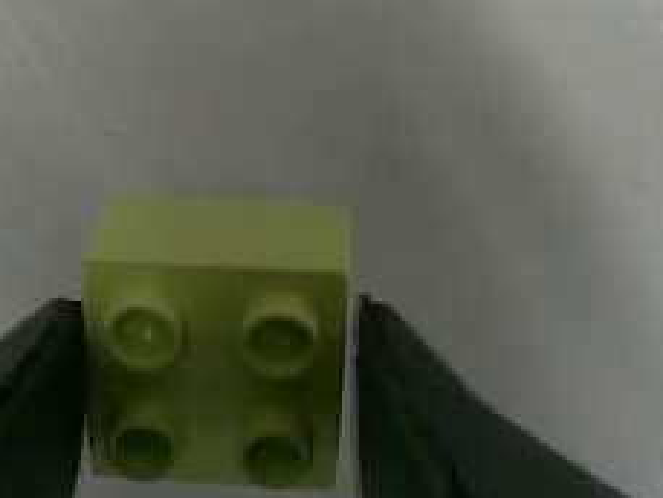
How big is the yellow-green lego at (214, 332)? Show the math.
Actual size ≈ 3.5 cm
Edges: (209, 482), (220, 201)
Apparent size = √((220 - 209)² + (482 - 201)²) = 281 px
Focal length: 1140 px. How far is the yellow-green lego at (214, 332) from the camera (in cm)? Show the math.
Depth = focal length · actual size / apparent size = 1140 · 3.5 / 281 = 14.2 cm
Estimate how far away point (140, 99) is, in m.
0.18
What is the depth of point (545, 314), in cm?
18.3
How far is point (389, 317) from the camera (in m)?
0.14
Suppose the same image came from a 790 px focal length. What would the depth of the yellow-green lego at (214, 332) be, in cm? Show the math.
Depth = focal length · actual size / apparent size = 790 · 3.5 / 281 = 9.8 cm
